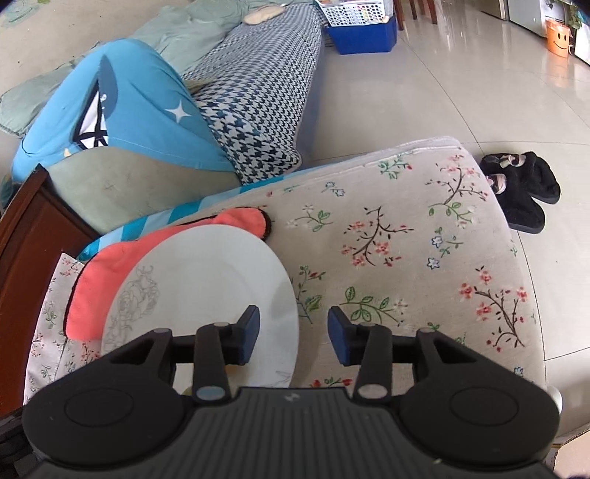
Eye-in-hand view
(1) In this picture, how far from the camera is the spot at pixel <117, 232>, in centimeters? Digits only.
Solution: 38.1
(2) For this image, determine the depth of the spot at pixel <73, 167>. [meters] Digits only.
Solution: 0.299
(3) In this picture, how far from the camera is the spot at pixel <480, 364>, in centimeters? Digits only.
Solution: 5.8
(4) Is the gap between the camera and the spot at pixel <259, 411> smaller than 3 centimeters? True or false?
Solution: False.
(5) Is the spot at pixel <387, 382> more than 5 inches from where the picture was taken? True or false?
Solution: False.
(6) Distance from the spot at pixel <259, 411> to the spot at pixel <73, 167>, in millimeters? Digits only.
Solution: 430
